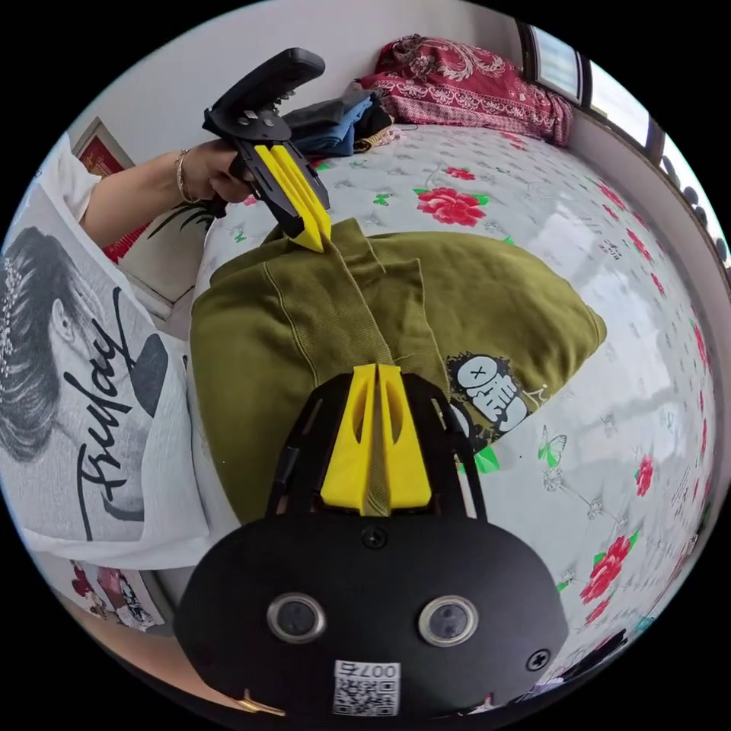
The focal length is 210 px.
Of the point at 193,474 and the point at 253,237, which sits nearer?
the point at 193,474

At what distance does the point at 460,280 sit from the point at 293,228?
17.5 centimetres

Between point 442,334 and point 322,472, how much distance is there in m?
0.172

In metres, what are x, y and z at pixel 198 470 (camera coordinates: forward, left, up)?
(0.197, 0.205, -0.120)

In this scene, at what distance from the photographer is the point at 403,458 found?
7.0 cm

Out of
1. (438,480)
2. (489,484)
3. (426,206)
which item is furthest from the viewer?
(426,206)

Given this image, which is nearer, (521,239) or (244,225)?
(521,239)

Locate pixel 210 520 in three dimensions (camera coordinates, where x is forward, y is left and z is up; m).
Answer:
(0.179, 0.187, -0.179)

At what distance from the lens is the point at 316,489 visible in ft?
0.201

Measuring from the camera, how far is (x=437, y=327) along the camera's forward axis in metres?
0.198

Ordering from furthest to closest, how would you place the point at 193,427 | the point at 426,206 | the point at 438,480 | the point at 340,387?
the point at 426,206 → the point at 193,427 → the point at 340,387 → the point at 438,480

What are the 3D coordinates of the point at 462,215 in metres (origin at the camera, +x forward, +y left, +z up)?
(0.273, -0.161, 0.257)

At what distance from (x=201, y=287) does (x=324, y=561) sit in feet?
1.477

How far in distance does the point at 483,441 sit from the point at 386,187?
450 mm

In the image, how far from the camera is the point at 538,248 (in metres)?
0.237

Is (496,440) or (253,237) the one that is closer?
(496,440)

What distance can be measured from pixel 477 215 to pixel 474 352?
268 mm

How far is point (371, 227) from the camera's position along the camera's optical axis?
287mm

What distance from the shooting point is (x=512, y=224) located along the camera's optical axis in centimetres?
25.8

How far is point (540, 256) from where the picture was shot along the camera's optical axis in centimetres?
23.3

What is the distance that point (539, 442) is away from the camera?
16.9 centimetres

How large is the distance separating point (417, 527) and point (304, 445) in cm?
4.9

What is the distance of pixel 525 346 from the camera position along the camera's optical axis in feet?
0.593
